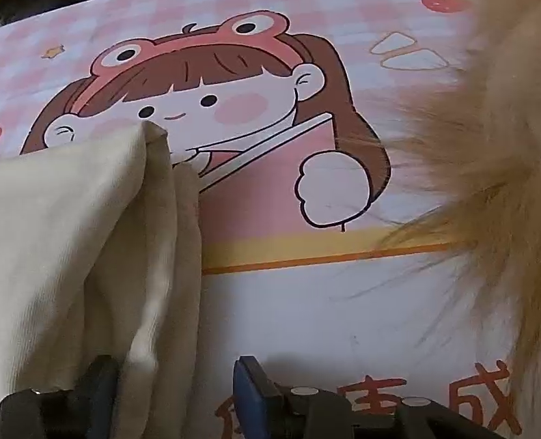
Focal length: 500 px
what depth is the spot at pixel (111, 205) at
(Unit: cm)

Approximately 15.4 cm.

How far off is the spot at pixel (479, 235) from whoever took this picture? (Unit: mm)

Approximately 188 mm.

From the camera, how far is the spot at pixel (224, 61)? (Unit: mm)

Approximately 307 mm.

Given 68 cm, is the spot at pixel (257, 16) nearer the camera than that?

Yes.

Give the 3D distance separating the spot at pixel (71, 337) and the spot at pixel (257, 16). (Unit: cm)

Approximately 27.9 cm.

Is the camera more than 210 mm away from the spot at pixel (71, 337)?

No.

